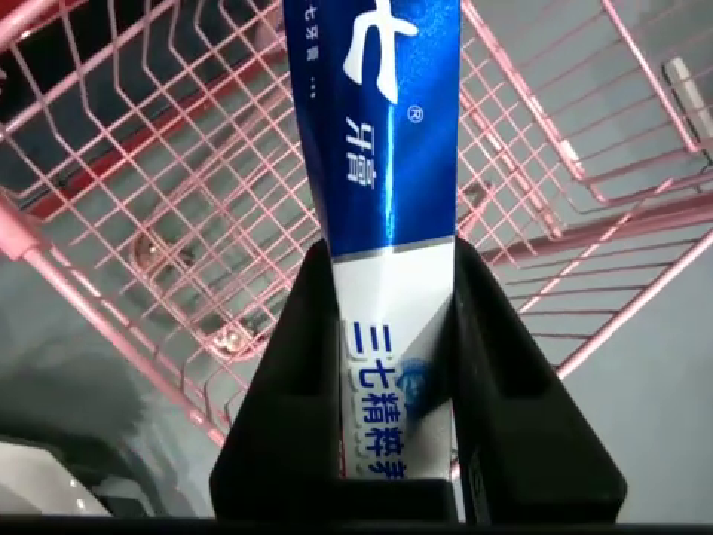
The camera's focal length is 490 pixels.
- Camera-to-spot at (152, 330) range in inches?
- Roughly 34.9 in.
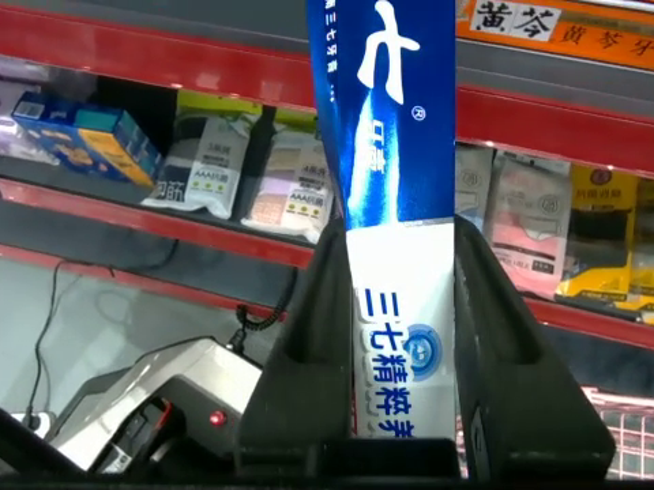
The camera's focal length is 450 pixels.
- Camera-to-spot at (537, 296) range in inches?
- Roughly 25.0 in.
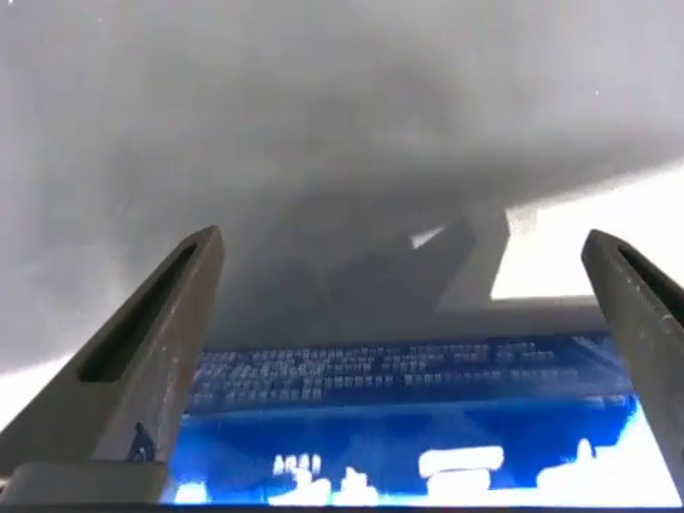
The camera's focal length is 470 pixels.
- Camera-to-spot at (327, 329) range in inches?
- Roughly 6.8 in.
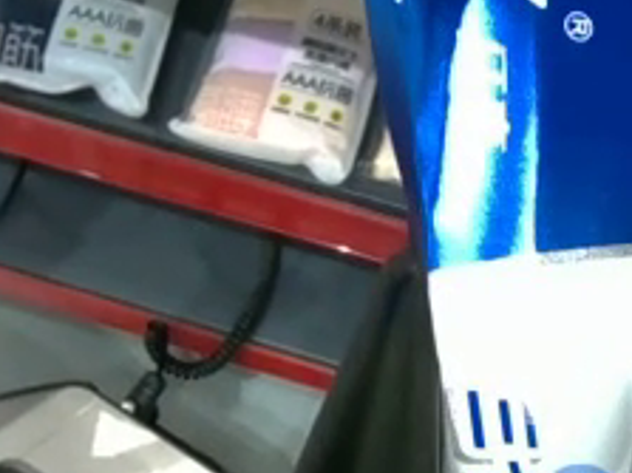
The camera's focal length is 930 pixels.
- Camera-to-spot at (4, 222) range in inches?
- Roughly 45.3 in.
